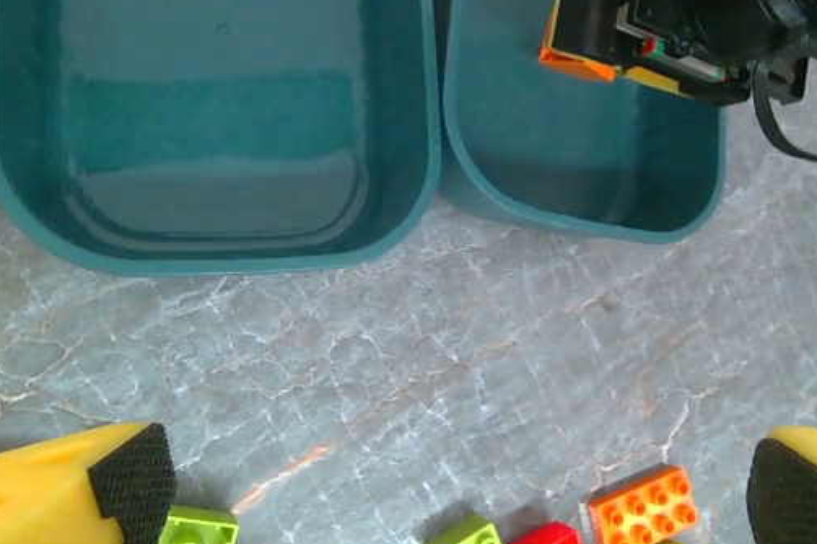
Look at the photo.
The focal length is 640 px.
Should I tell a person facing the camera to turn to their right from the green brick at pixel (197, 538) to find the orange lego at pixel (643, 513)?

no

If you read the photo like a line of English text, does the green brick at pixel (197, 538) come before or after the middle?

before

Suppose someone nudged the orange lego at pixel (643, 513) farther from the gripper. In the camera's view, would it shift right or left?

right

